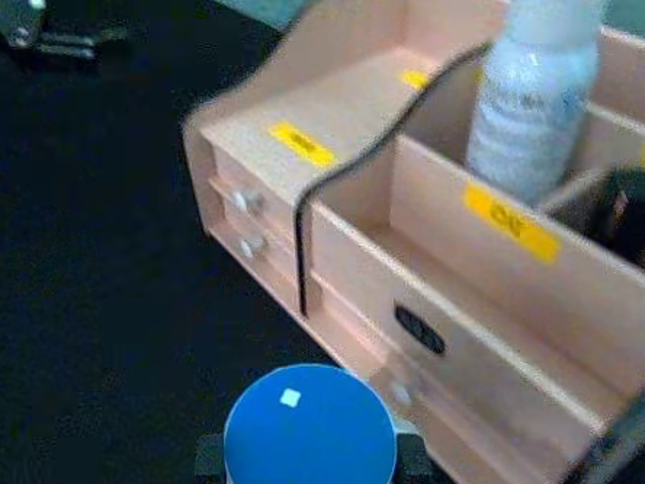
| which farther the jar at pixel column 310, row 446 vs pixel column 533, row 131 | pixel column 533, row 131 |
| closer one (pixel column 93, row 260, pixel column 118, row 131) | pixel column 93, row 260 |
| closer to viewer pixel column 169, row 476 vs pixel column 602, row 278 | pixel column 602, row 278 |
| distance from camera to pixel column 472, row 326 | 22.6 cm |
| depth to pixel column 512, row 138 | 25.6 cm |
